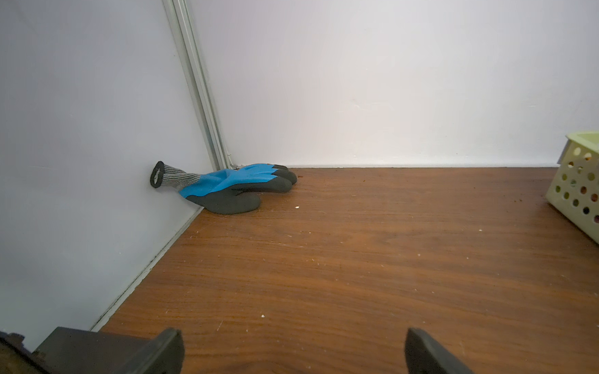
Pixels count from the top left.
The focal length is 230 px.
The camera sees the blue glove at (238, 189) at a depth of 0.395 m.
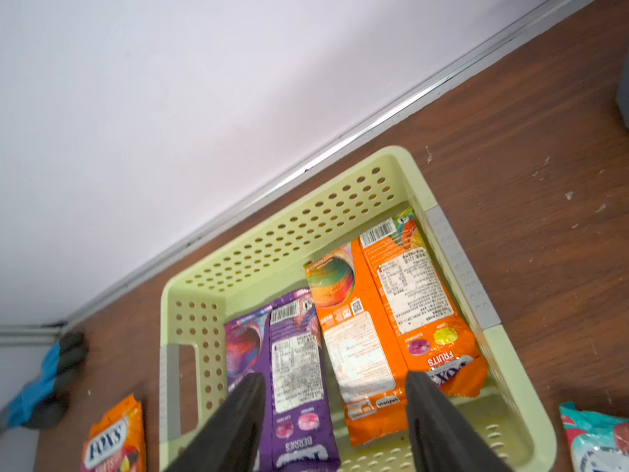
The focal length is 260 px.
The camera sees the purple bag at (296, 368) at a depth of 0.254 m.
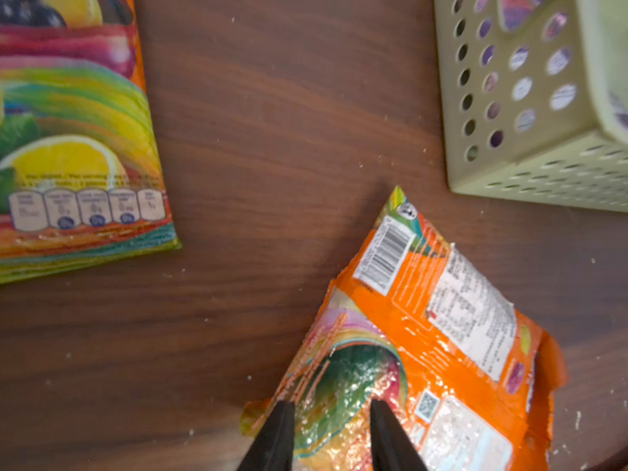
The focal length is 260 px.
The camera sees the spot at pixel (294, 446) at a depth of 0.093 m.
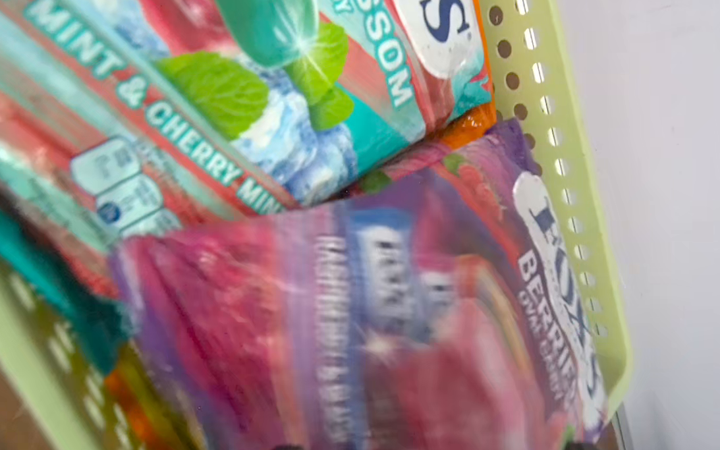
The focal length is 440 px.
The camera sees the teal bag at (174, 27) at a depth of 0.110 m.
